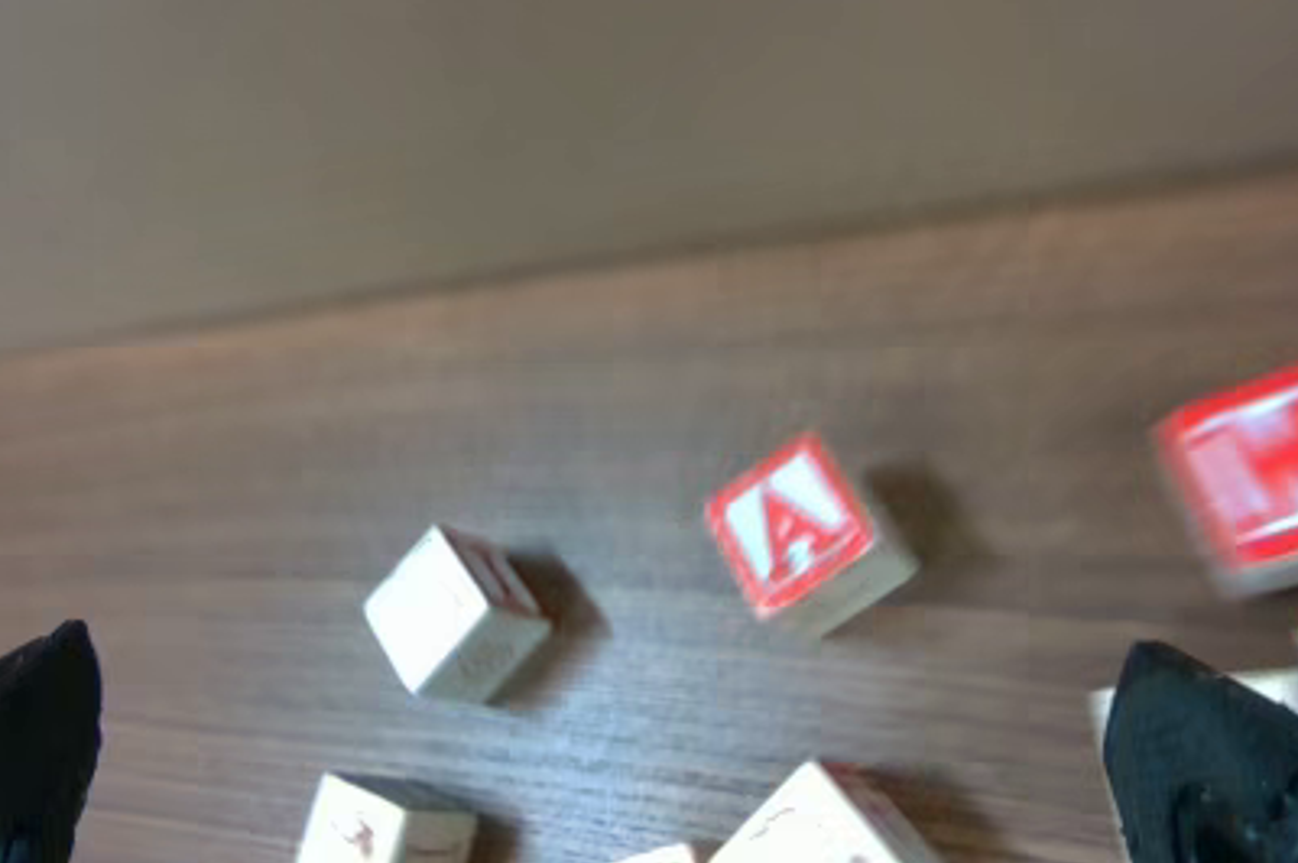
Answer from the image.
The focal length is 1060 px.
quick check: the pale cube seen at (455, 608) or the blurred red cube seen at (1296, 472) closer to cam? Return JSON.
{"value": "blurred red cube"}
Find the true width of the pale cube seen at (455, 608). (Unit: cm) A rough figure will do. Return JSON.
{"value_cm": 4}
